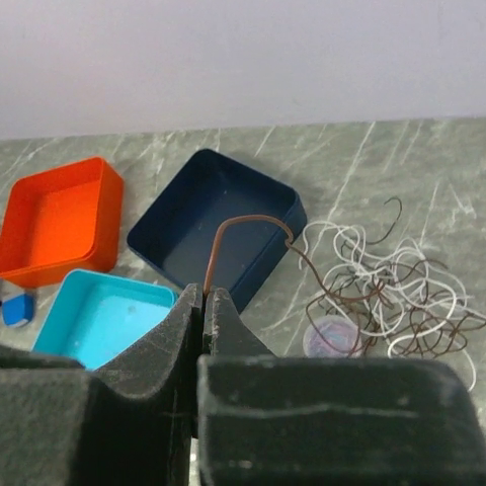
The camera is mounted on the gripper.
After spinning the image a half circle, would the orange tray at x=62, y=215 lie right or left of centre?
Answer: right
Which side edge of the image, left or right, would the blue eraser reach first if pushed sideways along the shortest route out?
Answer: left
